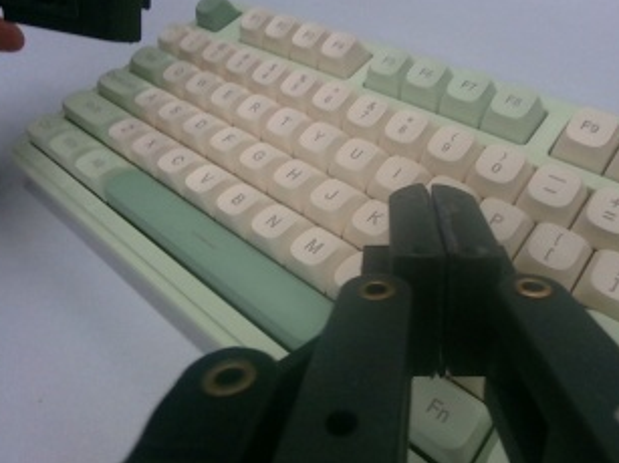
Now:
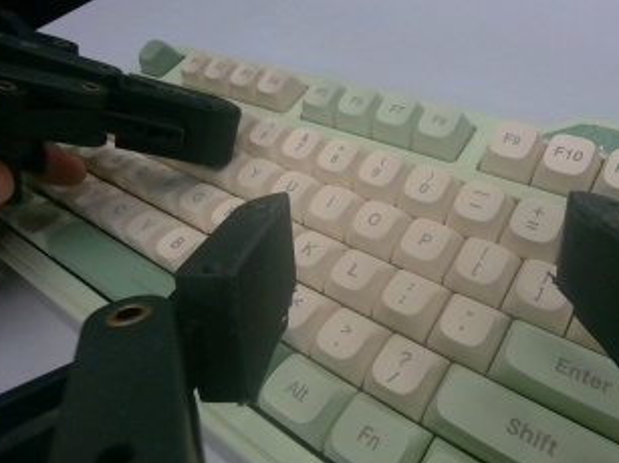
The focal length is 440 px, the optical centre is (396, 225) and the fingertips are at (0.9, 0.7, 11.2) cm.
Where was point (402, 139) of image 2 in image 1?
[471, 117]
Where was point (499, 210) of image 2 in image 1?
[574, 197]
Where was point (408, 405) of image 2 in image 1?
[473, 383]
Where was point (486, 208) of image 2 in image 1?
[562, 194]
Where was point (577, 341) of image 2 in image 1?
out of view
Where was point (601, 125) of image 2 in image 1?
out of view
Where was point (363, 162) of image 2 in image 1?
[433, 136]
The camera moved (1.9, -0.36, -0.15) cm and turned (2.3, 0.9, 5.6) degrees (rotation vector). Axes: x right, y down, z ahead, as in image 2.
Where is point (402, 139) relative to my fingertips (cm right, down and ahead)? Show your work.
Match in image 1: (471, 117)
Lens distortion: small
Without the rotation = (471, 117) rotated by (-2.3, -0.9, -5.6) degrees = (453, 129)
Disparity in x = 453 − 402 = 51 px
Pixels from centre = 453 − 396 = 57 px
Depth = (focal length × move right − pixels from centre × move ahead) ÷ disparity = (440 × 1.9 − 57 × (-0.15)) ÷ 51 = (836 − (-8.55)) ÷ 51 = 844.55 ÷ 51 = 16.6 cm
Right of the camera = (x − centre x) × depth ÷ focal length = (402 − 396) × 16.6 ÷ 440 = 0.2 cm
Down from the camera = (y − centre y) × depth ÷ focal length = (139 − 225) × 16.6 ÷ 440 = -3.2 cm
From the fingertips = (right, down, depth) − fingertips = (0.2, -3.2, 16.6) − (0.9, 0.7, 11.2) = (-0.7, -3.9, 5.4) cm
Would closing now pinch that exact spot? no
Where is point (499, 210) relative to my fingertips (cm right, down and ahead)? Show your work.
Match in image 1: (574, 197)
Lens distortion: small
Without the rotation = (574, 197) rotated by (-2.3, -0.9, -5.6) degrees = (563, 198)
Disparity in x = 563 − 499 = 64 px
Pixels from centre = 563 − 396 = 167 px
Depth = (focal length × move right − pixels from centre × move ahead) ÷ disparity = (440 × 1.9 − 167 × (-0.15)) ÷ 64 = (836 − (-25.05)) ÷ 64 = 861.05 ÷ 64 = 13.5 cm
Right of the camera = (x − centre x) × depth ÷ focal length = (499 − 396) × 13.5 ÷ 440 = 3.2 cm
Down from the camera = (y − centre y) × depth ÷ focal length = (210 − 225) × 13.5 ÷ 440 = -0.5 cm
From the fingertips = (right, down, depth) − fingertips = (3.2, -0.5, 13.5) − (0.9, 0.7, 11.2) = (2.3, -1.2, 2.3) cm
Would closing now pinch that exact spot? no
